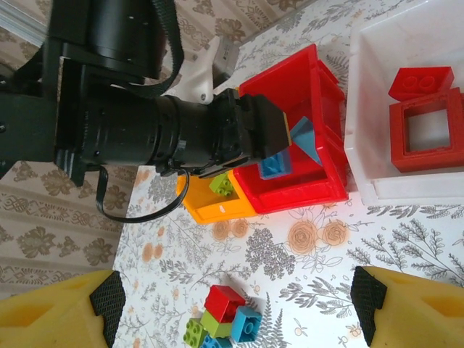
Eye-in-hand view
To get the red brick at (x=420, y=81) more centred, should the arm rotate the camera a bit left? Answer: no
With image x growing to the right, if the target is the red brick at (x=420, y=81) and the gripper is at the green brick at (x=221, y=185), is the error (target x minus gripper x) negative or positive? Answer: positive
If a cord tied at the lens exactly reached the red brick at (x=420, y=81), would it be too short for the green brick at (x=221, y=185)? Answer: yes
Someone ordered these by distance from the lens, farthest first: the green brick at (x=221, y=185), then the red brick at (x=420, y=81). Is that wrong or correct? Answer: correct
